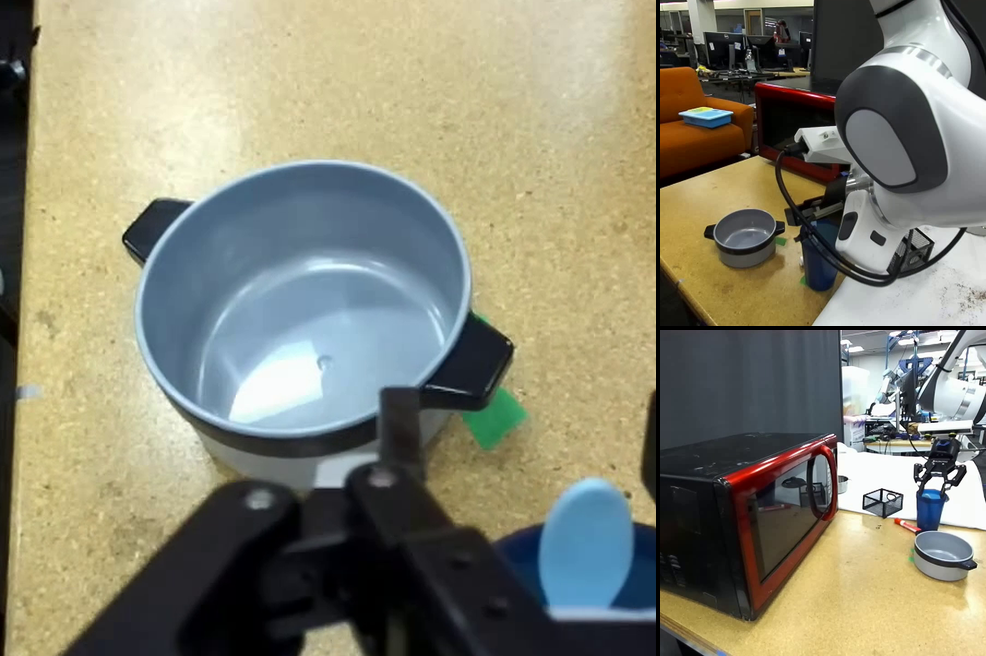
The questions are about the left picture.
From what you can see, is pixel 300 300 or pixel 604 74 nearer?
pixel 300 300

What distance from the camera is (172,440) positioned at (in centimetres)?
33.2

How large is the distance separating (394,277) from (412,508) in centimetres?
24.8

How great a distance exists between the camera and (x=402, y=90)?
434 millimetres

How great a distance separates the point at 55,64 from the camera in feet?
1.60

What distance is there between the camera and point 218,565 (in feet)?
0.34

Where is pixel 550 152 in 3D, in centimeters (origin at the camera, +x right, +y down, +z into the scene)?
(11.2, -8.8, 39.4)

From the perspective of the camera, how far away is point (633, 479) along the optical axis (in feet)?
0.96

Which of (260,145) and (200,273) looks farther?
(260,145)

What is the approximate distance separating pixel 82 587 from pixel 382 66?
1.008ft

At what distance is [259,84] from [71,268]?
0.15m

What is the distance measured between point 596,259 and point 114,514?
0.23 metres

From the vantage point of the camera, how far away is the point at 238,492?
11.7cm

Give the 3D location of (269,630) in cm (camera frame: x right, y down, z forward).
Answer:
(-0.8, 4.4, 11.6)

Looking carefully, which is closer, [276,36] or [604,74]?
[604,74]

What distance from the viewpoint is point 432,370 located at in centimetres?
26.4

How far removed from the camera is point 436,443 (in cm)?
31.3

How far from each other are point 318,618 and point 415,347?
22.4cm

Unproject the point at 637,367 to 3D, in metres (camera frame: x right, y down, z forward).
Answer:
(0.128, 0.016, 0.320)

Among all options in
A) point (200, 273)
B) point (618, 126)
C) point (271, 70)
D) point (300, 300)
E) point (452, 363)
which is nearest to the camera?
point (452, 363)

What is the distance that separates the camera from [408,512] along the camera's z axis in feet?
0.37

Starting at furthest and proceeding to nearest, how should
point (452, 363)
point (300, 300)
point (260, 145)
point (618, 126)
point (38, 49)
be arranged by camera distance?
point (38, 49)
point (260, 145)
point (618, 126)
point (300, 300)
point (452, 363)

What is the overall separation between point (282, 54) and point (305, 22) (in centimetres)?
2.9
